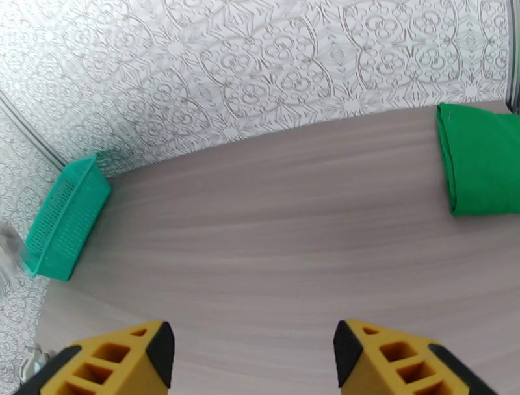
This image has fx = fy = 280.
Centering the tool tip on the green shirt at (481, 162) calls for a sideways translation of 10.4 in right.
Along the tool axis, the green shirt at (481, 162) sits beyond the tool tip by 6.8 in.
